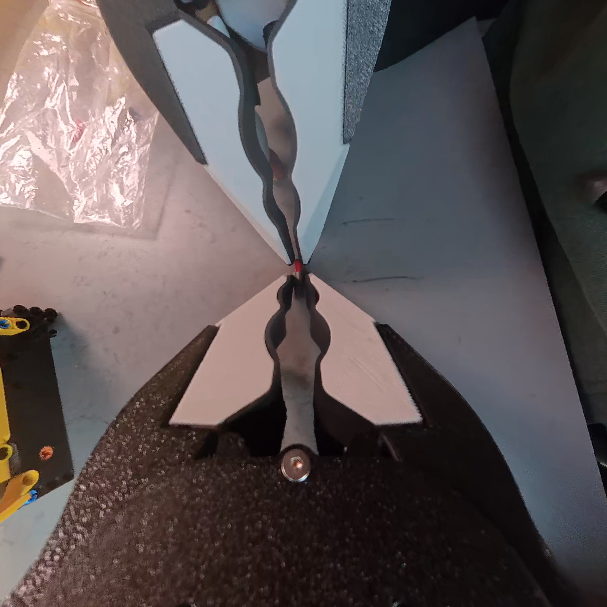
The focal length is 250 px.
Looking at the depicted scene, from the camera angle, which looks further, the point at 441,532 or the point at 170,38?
the point at 170,38

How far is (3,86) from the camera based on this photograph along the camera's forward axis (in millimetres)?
194

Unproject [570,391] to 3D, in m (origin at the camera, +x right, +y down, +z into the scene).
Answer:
(0.141, 0.046, 0.135)

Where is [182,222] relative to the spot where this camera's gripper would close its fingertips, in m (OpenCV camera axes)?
(-0.080, -0.039, 0.015)

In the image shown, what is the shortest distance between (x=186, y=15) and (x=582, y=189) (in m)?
0.166

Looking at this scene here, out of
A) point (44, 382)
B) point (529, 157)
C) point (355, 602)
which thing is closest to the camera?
point (355, 602)

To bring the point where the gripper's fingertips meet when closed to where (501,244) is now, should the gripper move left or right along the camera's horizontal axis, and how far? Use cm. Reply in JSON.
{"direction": "right", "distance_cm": 11.5}

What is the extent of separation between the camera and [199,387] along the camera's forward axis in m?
0.072

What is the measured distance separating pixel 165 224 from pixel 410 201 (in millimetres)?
157

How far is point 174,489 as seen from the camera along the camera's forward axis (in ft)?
0.158

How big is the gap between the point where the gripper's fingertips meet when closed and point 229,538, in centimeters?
12.3

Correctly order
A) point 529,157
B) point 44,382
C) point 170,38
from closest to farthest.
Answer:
point 170,38 < point 529,157 < point 44,382

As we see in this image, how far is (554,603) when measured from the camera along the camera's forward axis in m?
0.039

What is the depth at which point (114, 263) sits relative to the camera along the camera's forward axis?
0.168 m

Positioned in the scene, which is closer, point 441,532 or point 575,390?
point 441,532

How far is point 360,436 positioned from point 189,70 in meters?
0.128

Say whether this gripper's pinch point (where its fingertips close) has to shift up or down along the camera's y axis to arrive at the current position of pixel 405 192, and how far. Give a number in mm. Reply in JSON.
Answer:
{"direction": "up", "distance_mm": 54}

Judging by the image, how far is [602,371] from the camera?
12.7 cm

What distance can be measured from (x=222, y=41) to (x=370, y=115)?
114 mm

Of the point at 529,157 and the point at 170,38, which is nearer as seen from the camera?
the point at 170,38

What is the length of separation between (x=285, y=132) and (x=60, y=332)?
0.644ft

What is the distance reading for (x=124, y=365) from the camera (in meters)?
0.158

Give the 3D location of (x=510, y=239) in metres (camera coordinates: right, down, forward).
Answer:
(0.120, -0.037, 0.148)

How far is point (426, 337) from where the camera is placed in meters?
0.145

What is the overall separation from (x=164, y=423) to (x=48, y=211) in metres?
0.205

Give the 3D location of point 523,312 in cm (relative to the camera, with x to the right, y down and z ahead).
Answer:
(12.3, 0.5, 14.2)

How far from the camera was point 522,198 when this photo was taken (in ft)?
0.492
